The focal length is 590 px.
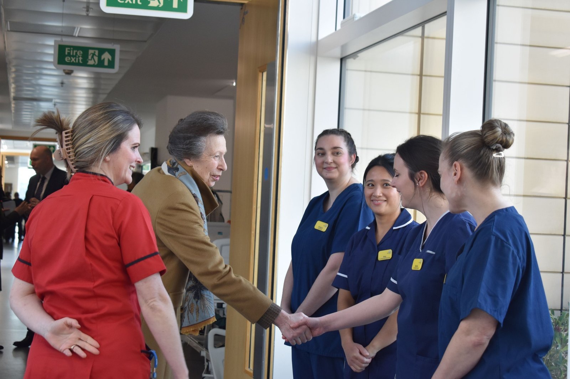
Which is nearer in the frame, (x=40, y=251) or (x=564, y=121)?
(x=40, y=251)

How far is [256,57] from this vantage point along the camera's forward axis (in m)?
4.19

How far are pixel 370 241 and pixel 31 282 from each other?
1378 millimetres

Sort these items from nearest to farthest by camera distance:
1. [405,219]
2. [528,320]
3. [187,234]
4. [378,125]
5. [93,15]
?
[528,320] → [187,234] → [405,219] → [378,125] → [93,15]

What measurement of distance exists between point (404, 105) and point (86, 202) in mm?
2127

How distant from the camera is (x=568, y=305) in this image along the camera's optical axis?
2150 millimetres

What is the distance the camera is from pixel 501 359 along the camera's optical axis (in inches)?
60.2

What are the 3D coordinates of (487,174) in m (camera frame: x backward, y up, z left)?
(-1.64, 0.04, -0.56)

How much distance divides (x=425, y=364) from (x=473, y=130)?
762 millimetres

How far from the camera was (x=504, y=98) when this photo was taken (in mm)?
2449

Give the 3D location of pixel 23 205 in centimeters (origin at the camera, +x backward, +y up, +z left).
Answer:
(-566, -15, 252)

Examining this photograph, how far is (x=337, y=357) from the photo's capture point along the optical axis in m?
2.68

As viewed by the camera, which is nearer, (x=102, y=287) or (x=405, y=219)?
(x=102, y=287)

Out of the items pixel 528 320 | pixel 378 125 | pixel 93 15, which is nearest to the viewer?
pixel 528 320

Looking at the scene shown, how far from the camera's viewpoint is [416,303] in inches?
74.5

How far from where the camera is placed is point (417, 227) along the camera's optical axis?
2.27 meters

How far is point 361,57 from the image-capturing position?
3.76 metres

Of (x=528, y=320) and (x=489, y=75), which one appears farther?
(x=489, y=75)

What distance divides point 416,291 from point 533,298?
0.42m

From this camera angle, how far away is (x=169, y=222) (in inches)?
81.5

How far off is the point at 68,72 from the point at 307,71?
6.16m

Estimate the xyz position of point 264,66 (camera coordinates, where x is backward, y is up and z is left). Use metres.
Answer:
(-4.05, 0.85, 0.14)

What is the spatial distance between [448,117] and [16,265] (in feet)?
5.79
